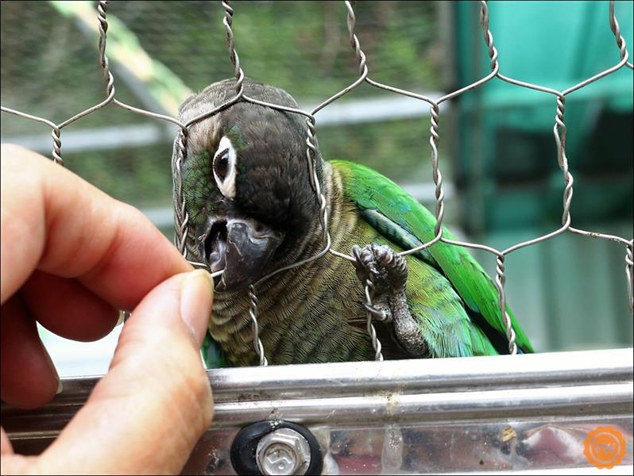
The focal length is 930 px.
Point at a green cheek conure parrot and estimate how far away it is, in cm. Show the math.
Position in the image: (288, 231)
Edges: (180, 119), (531, 350)
Apparent span = √((531 − 180)² + (350 − 119)²) = 420 px
Actual span ≈ 8.5 cm
Distance from the camera = focal length × actual span ÷ apparent span = 930 × 8.5 ÷ 420 = 18.8 cm
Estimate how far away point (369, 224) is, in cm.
19.6
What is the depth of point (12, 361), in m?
0.128
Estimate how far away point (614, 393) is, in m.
0.128
